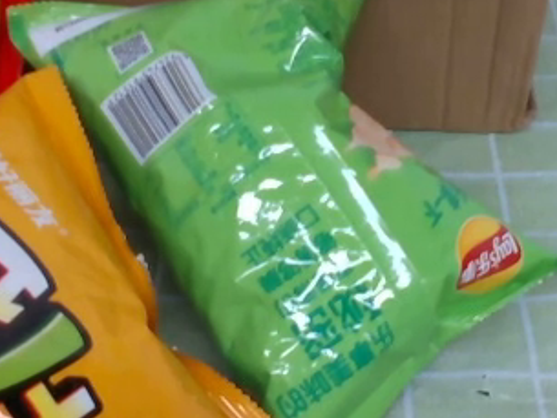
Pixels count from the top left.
Between the surface at (256,177) and the surface at (278,245), what's the distance (centimetres)? Tell me briefly. Answer: Close to 2.4cm.
Depth-wise, which is further back, the surface at (137,364) or the surface at (428,172)? Tell me briefly. Answer: The farther one is the surface at (428,172).
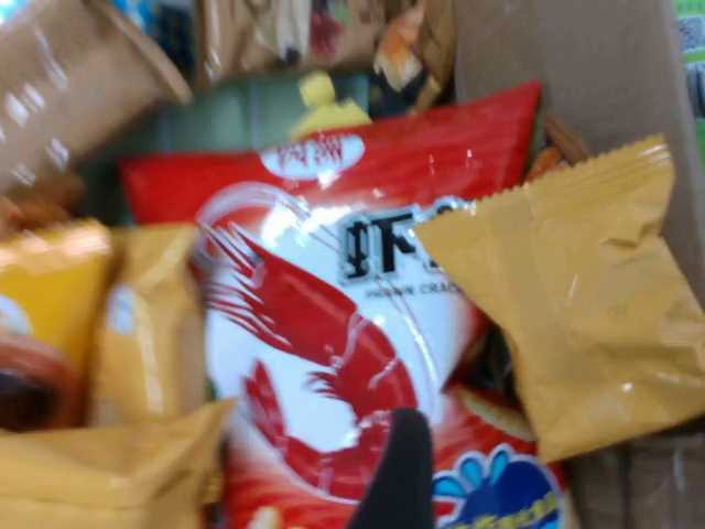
Between the red shrimp-cracker bag located at (321,332) and the surface at (260,405), what's the distance (centimetres)? Tell me briefly. Answer: Close to 3.2cm.
